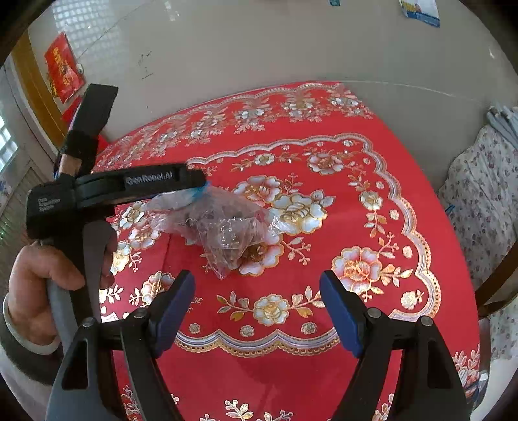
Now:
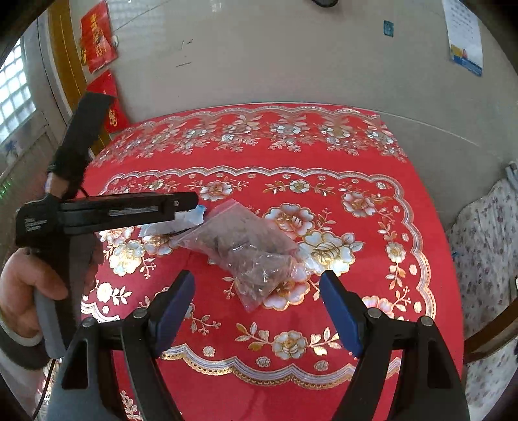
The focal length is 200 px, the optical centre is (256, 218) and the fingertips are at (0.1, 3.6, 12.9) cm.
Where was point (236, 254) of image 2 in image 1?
[204, 226]
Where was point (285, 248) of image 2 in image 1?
[249, 212]
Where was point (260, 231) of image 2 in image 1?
[226, 204]
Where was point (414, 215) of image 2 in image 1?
[387, 163]
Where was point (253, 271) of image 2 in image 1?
[224, 241]
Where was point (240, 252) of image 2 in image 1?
[207, 224]
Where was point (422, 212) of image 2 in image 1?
[397, 160]
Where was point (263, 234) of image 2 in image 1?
[229, 205]
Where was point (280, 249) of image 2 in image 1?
[245, 214]
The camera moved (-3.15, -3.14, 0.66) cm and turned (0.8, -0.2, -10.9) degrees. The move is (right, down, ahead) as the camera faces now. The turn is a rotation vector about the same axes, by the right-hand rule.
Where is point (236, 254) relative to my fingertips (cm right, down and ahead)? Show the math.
Same point in image 1: (204, 226)
Lens distortion: small
Without the rotation = (204, 226) rotated by (-0.8, 0.2, 10.9) degrees = (204, 219)
Shift in y = 219 − 254 = -35 px
Pixels from centre = 219 − 218 = 1 px
Depth = (focal length × move down − pixels from centre × move ahead) ÷ shift = (200 × (-3.14) − 1 × 0.66) ÷ (-35) = (-628 − 0.66) ÷ (-35) = -628.66 ÷ (-35) = 18.0 cm
Right of the camera = (x − centre x) × depth ÷ focal length = (236 − 256) × 18.0 ÷ 200 = -1.8 cm
Down from the camera = (y − centre y) × depth ÷ focal length = (254 − 218) × 18.0 ÷ 200 = 3.2 cm
From the fingertips = (right, down, depth) − fingertips = (-1.8, 3.2, 18.0) − (0.1, 3.6, 12.9) = (-1.9, -0.4, 5.1) cm
Between the fingers? no
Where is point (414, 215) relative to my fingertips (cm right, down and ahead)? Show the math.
Same point in image 1: (387, 163)
Lens distortion: too large to triangulate
Depth ≈ 21.1 cm
Right of the camera ≈ 21.6 cm
Down from the camera ≈ -0.4 cm
From the fingertips = (right, down, depth) − fingertips = (21.6, -0.4, 21.1) − (0.1, 3.6, 12.9) = (21.5, -4.0, 8.2) cm
Between the fingers? no
